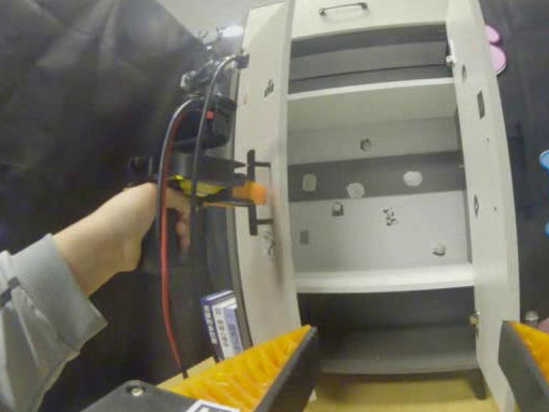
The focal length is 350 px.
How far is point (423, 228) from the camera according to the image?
1.147 ft

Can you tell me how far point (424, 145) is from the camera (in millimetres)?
353

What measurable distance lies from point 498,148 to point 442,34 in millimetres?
208

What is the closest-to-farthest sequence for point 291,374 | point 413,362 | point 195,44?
point 291,374, point 413,362, point 195,44

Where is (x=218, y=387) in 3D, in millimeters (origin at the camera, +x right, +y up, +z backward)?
(-25, -66, -99)

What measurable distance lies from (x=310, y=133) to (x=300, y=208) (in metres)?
0.104

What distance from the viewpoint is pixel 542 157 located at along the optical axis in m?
0.323

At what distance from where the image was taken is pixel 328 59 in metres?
0.338

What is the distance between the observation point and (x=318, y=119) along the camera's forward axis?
367 mm

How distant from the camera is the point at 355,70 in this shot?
0.370 metres

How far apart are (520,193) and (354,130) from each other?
22.8 cm

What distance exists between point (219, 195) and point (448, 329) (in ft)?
0.971

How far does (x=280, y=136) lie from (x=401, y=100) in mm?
157

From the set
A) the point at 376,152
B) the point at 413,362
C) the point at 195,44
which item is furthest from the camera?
the point at 195,44

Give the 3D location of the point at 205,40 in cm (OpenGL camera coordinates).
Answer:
(-14.8, 31.5, -53.3)

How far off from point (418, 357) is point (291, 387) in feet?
0.759

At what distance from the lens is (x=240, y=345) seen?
1.103 feet

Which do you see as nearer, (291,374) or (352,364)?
(291,374)

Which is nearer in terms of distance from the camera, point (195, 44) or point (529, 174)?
point (529, 174)

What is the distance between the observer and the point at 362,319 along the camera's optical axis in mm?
390

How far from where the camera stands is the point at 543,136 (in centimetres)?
32.3

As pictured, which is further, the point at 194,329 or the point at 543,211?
the point at 194,329

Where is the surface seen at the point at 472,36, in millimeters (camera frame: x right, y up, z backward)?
(104, 112, -147)
